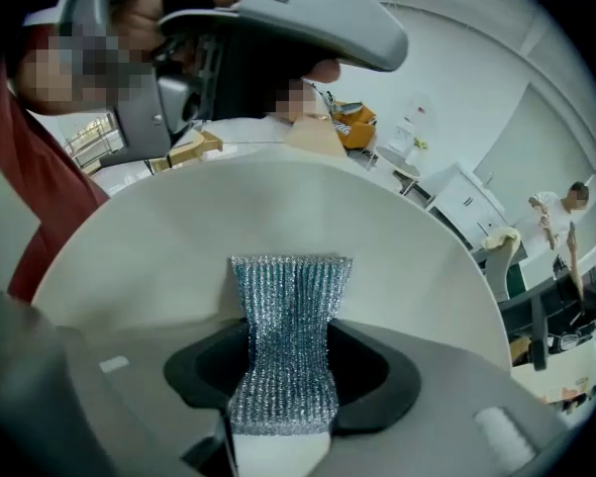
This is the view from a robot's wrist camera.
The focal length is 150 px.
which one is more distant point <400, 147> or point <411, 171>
point <400, 147>
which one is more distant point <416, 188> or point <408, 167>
point <416, 188>
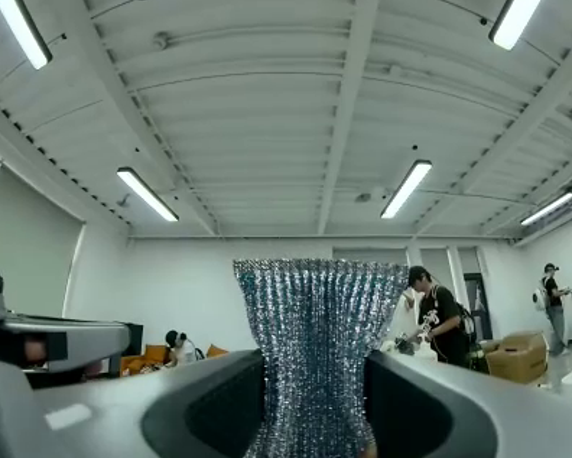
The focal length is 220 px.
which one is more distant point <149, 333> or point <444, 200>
point <149, 333>
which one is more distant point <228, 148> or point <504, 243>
point <504, 243>
